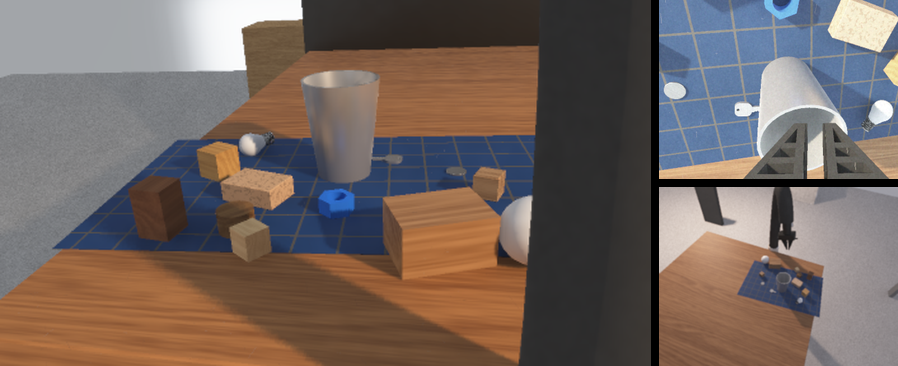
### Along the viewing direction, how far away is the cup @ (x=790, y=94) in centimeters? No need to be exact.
About 29cm

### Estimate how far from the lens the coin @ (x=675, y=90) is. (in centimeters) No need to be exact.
About 37cm

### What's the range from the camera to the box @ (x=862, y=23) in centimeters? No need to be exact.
About 33cm

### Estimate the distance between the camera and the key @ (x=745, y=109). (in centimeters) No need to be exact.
About 40cm

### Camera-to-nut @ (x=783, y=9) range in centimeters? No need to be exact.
About 33cm

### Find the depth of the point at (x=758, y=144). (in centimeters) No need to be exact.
About 29cm

